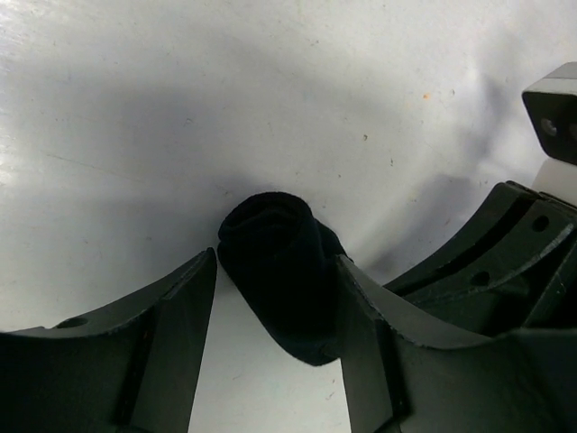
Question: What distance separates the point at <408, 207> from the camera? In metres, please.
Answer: 0.215 metres.

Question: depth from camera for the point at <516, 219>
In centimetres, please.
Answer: 16.4 centimetres.

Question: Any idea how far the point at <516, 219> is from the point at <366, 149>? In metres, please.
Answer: 0.078 metres.

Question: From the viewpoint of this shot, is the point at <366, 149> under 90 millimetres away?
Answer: No.

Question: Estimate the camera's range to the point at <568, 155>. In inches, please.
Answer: 6.7 inches.

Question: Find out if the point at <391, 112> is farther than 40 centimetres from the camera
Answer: No.

